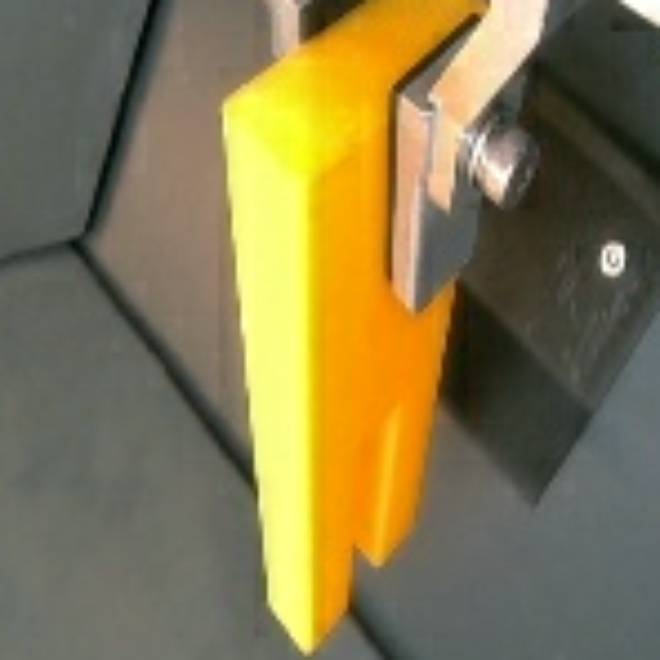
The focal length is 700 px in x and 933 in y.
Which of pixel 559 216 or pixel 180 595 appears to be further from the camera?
pixel 180 595

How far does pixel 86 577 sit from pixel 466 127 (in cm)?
34.3

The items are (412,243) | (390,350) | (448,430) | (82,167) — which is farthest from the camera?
(82,167)

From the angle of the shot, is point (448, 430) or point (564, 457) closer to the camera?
point (564, 457)

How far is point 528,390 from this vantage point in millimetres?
293

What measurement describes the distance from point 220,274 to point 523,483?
19.9 cm

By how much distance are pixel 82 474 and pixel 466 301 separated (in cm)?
23.7

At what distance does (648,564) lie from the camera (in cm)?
29.1

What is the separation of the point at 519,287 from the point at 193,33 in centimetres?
21.1

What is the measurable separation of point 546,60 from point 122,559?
29.1 cm

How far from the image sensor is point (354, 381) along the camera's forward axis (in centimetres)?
16.4

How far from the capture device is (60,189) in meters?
0.43

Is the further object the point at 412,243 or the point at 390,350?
the point at 390,350

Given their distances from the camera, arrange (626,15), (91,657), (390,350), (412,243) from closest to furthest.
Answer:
1. (412,243)
2. (390,350)
3. (626,15)
4. (91,657)

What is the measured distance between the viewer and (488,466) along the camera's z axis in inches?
12.83

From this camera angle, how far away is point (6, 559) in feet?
1.29

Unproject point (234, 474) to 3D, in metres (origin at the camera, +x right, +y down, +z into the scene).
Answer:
(-0.055, 0.063, 0.400)

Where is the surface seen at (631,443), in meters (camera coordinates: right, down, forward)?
(0.127, 0.036, 0.289)

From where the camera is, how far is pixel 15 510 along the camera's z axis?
402 millimetres

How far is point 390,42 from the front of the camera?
128mm

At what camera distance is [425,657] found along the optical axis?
0.36 meters

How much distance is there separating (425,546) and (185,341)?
17.2 cm

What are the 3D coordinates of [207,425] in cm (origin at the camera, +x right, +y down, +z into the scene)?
(-7.2, 4.3, 41.5)
